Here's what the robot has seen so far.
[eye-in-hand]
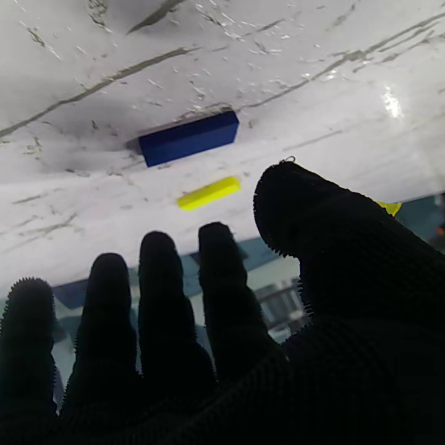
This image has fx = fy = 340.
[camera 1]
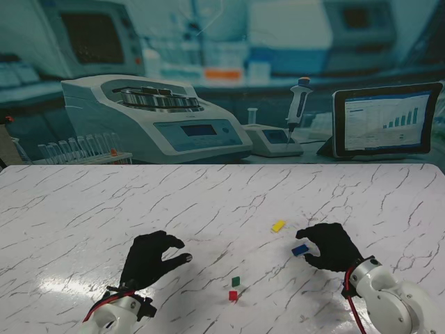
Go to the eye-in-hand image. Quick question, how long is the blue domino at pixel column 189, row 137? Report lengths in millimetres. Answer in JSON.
{"value_mm": 44}
